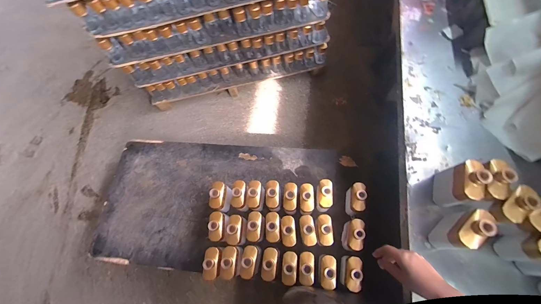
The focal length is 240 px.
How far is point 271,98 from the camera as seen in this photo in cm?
177.0

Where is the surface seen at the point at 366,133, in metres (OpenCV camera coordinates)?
(0.534, -0.100, 1.309)

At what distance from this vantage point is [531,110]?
81.0 cm

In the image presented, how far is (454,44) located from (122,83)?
2253 mm

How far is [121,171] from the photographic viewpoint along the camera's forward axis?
1274 mm

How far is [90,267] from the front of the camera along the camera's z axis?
1.36m

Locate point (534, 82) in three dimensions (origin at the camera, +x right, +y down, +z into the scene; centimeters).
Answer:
(88.4, -23.2, 78.9)

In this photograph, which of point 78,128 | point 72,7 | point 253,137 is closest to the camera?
point 72,7

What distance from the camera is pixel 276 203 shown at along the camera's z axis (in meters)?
0.99

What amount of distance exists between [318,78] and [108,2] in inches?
52.19

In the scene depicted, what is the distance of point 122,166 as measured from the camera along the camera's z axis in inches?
50.48

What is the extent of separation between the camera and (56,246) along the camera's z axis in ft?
4.69

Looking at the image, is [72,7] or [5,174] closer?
[72,7]

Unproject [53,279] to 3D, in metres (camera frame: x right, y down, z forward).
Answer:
(-1.259, 0.739, 1.364)

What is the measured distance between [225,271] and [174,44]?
3.985 feet

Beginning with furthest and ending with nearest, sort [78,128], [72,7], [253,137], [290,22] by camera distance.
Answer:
[78,128] → [253,137] → [290,22] → [72,7]

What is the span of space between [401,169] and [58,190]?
6.747ft

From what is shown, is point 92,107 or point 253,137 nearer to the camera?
point 253,137

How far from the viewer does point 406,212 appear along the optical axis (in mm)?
748

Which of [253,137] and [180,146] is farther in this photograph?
[253,137]

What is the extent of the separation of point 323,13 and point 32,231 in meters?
2.25

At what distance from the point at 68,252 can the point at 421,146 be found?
1.94 metres

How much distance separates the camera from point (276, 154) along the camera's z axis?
4.045 feet
